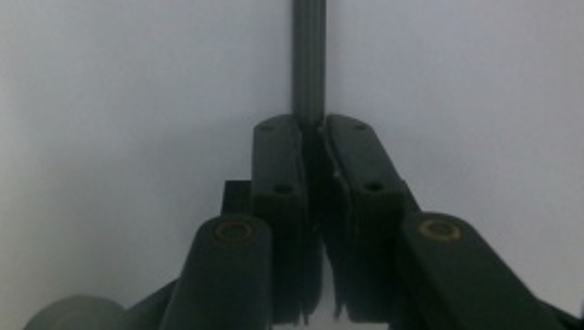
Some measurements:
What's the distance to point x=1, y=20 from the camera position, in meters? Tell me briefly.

From the lens, point x=1, y=20 is about 0.102 m away.

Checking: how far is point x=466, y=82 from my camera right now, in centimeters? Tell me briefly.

The distance between the lens and point x=466, y=82 is 11.0 cm.

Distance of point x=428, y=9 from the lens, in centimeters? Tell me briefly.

Looking through the camera, point x=428, y=9 is about 10.7 cm away.

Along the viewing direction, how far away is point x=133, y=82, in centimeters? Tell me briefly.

The depth of point x=133, y=82 is 10.6 cm.

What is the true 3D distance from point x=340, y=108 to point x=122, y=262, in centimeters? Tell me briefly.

The straight-line distance between point x=340, y=108 and point x=122, y=262 is 6.3 cm.

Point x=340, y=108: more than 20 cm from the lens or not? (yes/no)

no

